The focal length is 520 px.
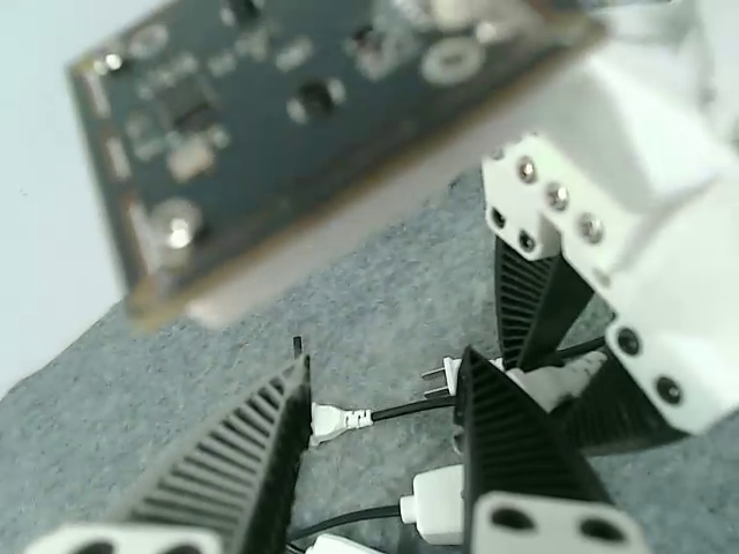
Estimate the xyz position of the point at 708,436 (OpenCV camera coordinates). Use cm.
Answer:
(14.7, 6.8, 22.4)

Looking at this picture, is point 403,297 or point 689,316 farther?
point 403,297

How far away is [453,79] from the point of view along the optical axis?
57 millimetres

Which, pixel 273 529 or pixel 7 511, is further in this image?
pixel 7 511

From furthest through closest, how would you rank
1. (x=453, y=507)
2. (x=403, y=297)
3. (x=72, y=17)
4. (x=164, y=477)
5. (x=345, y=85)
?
(x=72, y=17) > (x=403, y=297) > (x=453, y=507) > (x=164, y=477) > (x=345, y=85)

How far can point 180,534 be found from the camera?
0.233ft

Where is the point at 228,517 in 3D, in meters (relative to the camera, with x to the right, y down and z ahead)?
(-0.021, 0.035, 0.077)

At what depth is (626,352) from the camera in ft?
0.344

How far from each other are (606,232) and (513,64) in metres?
0.049

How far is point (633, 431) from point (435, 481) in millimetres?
140

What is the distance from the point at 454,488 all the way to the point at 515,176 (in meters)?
0.164

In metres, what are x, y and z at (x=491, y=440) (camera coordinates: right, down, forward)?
(0.021, 0.028, 0.089)

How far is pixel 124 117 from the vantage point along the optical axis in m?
0.068

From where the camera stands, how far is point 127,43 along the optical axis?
0.074 metres

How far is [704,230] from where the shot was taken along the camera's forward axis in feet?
0.265

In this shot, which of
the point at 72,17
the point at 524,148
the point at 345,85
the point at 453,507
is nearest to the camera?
the point at 345,85

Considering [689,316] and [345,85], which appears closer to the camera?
[345,85]

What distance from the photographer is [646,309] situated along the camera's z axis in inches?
3.77

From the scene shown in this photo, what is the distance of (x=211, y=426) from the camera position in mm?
97

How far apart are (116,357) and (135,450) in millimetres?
107

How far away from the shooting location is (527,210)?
0.113m

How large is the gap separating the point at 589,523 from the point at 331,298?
310 mm

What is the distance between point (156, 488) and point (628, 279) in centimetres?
8.9
